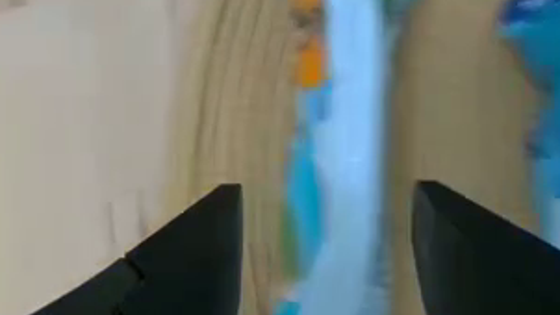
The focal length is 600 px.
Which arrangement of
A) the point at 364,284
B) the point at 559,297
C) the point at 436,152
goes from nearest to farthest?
the point at 559,297 < the point at 364,284 < the point at 436,152

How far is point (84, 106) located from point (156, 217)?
44 mm

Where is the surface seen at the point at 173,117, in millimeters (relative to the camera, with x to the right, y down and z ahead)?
(-32, -12, 181)

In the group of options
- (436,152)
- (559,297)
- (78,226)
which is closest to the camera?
(559,297)

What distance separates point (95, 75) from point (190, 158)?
0.143 feet

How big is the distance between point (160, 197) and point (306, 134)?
0.054 meters

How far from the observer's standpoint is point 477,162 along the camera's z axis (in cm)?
16.1

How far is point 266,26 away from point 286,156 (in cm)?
4.0

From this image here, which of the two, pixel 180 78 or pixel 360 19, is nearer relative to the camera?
pixel 360 19

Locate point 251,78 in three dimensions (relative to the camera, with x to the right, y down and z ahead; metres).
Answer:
(-0.009, -0.023, 0.176)

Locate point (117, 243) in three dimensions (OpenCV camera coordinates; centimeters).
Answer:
(-4.8, 2.5, 18.0)

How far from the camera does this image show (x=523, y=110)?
16.0cm

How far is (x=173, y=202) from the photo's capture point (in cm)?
17.6

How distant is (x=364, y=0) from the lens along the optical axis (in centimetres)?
14.9

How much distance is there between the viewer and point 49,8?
0.644 ft

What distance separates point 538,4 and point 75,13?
141 mm

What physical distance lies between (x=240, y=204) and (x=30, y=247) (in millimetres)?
114

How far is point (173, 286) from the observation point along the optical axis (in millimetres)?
69

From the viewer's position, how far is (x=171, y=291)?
68 mm

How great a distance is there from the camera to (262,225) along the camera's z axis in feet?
0.555

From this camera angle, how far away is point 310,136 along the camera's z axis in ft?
0.485

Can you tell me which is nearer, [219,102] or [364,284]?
[364,284]

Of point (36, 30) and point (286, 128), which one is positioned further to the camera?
point (36, 30)
